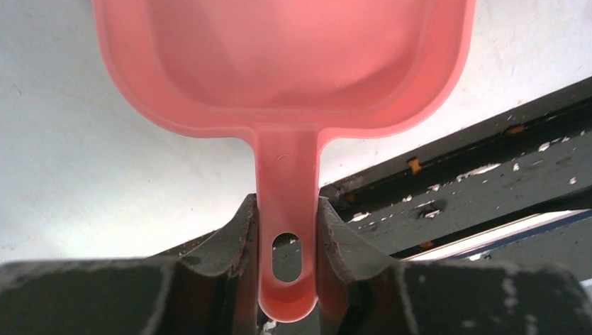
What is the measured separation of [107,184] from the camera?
7.02 inches

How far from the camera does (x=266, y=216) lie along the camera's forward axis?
0.12m

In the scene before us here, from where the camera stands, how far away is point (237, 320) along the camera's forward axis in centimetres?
6.6

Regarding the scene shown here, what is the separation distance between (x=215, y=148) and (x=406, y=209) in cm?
12.1

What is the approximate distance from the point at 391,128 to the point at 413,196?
80mm

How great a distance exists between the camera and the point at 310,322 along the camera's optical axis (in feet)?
0.76

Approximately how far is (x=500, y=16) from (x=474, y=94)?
37mm

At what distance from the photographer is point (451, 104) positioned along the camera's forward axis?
0.16 meters

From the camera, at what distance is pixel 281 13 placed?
0.437 feet

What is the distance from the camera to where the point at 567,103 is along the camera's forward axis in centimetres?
16.6

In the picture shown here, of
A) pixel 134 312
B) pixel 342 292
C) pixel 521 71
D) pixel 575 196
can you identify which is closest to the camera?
pixel 134 312

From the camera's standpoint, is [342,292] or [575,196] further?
[575,196]

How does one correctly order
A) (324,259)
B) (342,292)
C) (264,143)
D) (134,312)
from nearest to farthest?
(134,312)
(342,292)
(324,259)
(264,143)

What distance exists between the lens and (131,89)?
4.54 inches

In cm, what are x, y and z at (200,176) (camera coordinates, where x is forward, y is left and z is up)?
(17.7, 5.5, -0.5)

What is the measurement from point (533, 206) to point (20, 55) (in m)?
0.30

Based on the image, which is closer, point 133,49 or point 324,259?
point 324,259

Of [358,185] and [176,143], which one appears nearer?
[176,143]

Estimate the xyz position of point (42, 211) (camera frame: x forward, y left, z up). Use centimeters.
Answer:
(18.6, 15.7, -2.7)

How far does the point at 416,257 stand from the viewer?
0.21 m

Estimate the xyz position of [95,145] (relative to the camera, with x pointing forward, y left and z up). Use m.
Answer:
(0.167, 0.111, 0.012)

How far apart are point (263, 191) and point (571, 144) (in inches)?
6.96
